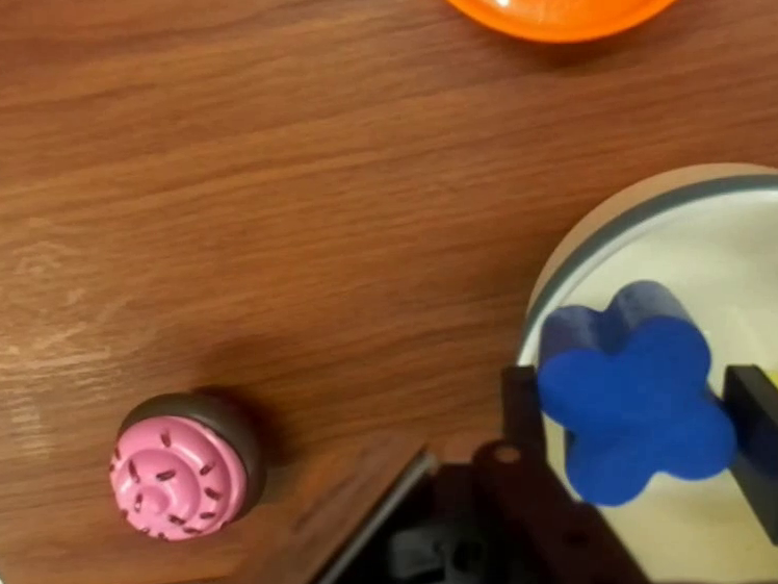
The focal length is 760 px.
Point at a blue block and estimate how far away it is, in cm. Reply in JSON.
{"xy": [626, 359], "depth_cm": 15.4}
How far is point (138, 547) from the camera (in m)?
0.301
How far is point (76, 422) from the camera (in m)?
0.284
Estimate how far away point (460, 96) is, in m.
0.230
